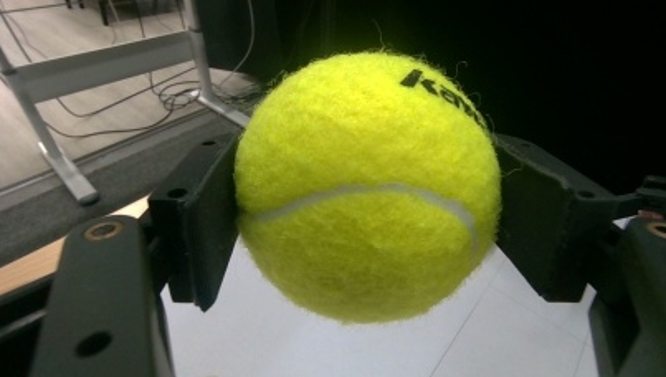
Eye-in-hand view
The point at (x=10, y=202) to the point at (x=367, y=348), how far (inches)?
Approximately 65.1 inches
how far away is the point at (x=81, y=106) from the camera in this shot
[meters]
Approximately 1.970 meters
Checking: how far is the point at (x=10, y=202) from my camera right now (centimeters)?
Approximately 137.9 centimeters
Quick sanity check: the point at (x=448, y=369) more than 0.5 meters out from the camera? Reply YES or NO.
NO
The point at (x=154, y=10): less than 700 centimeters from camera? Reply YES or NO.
YES
